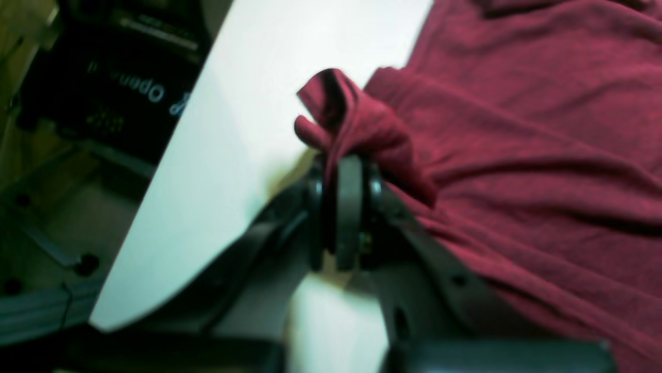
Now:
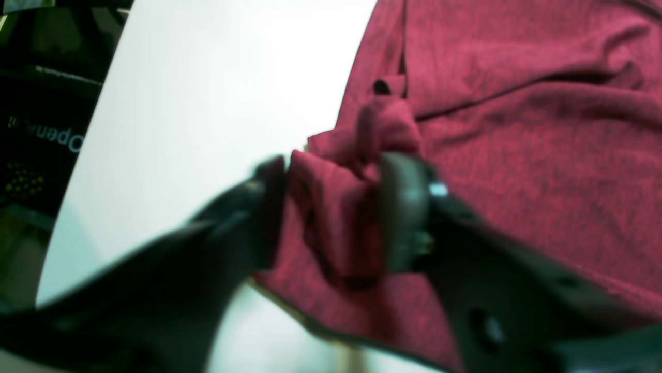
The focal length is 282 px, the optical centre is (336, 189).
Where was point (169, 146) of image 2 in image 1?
[283, 33]
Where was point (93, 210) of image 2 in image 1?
[219, 77]
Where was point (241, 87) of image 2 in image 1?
out of view
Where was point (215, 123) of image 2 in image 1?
[321, 17]
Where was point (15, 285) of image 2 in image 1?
[76, 223]
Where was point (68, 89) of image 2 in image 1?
[150, 44]
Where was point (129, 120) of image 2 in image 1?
[252, 13]
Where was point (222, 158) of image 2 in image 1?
[325, 43]
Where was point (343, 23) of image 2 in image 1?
out of view
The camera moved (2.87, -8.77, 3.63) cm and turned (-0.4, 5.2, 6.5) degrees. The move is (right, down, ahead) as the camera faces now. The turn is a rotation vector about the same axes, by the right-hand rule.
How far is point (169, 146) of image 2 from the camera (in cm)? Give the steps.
Same point in image 1: (283, 33)
Lens distortion: small
Corrected for the turn = (283, 33) rotated by (0.4, -5.2, -6.5) degrees = (238, 35)
Parallax in y = 35 − 146 = -111 px
Pixels from centre = 35 − 189 = -154 px
Depth = (focal length × move down − pixels from centre × move ahead) / parallax = (282 × (-8.77) − (-154) × 3.63) / (-111) = (-2473.14 − (-559.02)) / (-111) = -1914.12 / (-111) = 17.2 cm
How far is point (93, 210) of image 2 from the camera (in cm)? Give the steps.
Same point in image 1: (219, 77)
Lens distortion: small
Corrected for the turn = (219, 77) rotated by (0.4, -5.2, -6.5) degrees = (175, 86)
Parallax in y = 86 − 210 = -124 px
Pixels from centre = 86 − 189 = -103 px
Depth = (focal length × move down − pixels from centre × move ahead) / parallax = (282 × (-8.77) − (-103) × 3.63) / (-124) = (-2473.14 − (-373.89)) / (-124) = -2099.25 / (-124) = 16.9 cm
